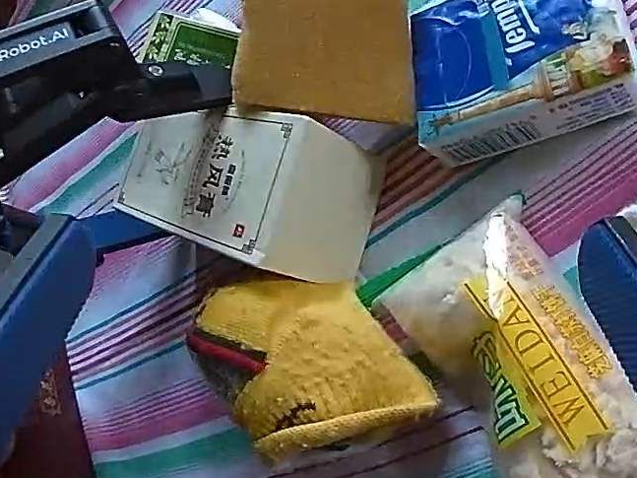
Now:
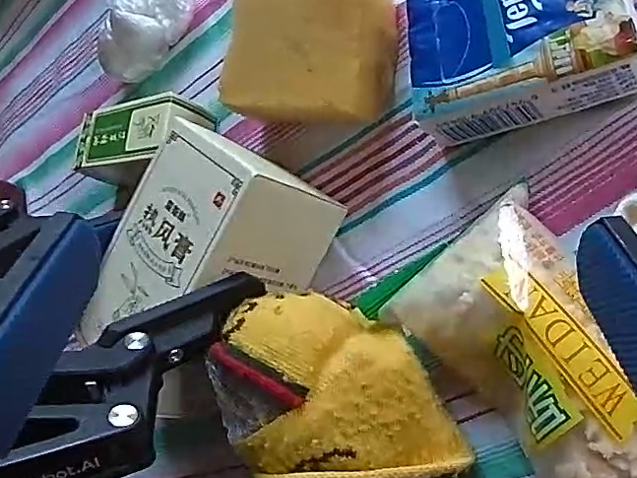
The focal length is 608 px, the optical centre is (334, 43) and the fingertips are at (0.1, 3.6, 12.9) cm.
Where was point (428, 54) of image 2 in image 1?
[432, 79]
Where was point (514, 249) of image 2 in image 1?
[497, 259]
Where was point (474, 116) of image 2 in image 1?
[476, 137]
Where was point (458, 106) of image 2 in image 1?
[460, 128]
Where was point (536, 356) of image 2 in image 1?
[505, 362]
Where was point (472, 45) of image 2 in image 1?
[473, 69]
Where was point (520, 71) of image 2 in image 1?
[518, 93]
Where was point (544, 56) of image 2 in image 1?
[541, 78]
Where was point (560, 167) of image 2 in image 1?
[559, 184]
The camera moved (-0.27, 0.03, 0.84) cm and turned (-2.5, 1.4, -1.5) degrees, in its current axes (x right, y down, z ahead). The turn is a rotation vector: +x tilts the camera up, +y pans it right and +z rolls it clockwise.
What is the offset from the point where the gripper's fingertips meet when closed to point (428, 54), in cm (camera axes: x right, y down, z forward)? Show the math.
In image 1: (432, 79)
Lens distortion: small
With the camera's turn undone = (432, 79) rotated by (2.5, -1.4, 1.5) degrees = (416, 55)
Shift in x = 416 − 428 = -12 px
Pixels from centre = 416 − 334 = 82 px
Depth = (focal length × move right − pixels from centre × move ahead) / shift = (608 × (-0.27) − 82 × 0.84) / (-12) = (-164.16 − 68.88) / (-12) = -233.04 / (-12) = 19.4 cm
Right of the camera = (x − centre x) × depth / focal length = (428 − 334) × 19.4 / 608 = 3.0 cm
Down from the camera = (y − centre y) × depth / focal length = (54 − 43) × 19.4 / 608 = 0.4 cm
From the fingertips = (right, down, depth) − fingertips = (3.0, 0.4, 19.4) − (0.1, 3.6, 12.9) = (2.9, -3.2, 6.5) cm
Between the fingers? no
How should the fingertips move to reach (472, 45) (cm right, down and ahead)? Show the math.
In image 1: (473, 69)
Lens distortion: small
With the camera's turn undone = (473, 69) rotated by (2.5, -1.4, 1.5) degrees = (457, 46)
Shift in x = 457 − 472 = -15 px
Pixels from centre = 457 − 334 = 123 px
Depth = (focal length × move right − pixels from centre × move ahead) / shift = (608 × (-0.27) − 123 × 0.84) / (-15) = (-164.16 − 103.32) / (-15) = -267.48 / (-15) = 17.8 cm
Right of the camera = (x − centre x) × depth / focal length = (472 − 334) × 17.8 / 608 = 4.0 cm
Down from the camera = (y − centre y) × depth / focal length = (45 − 43) × 17.8 / 608 = 0.1 cm
From the fingertips = (right, down, depth) − fingertips = (4.0, 0.1, 17.8) − (0.1, 3.6, 12.9) = (3.9, -3.5, 4.9) cm
Between the fingers? no
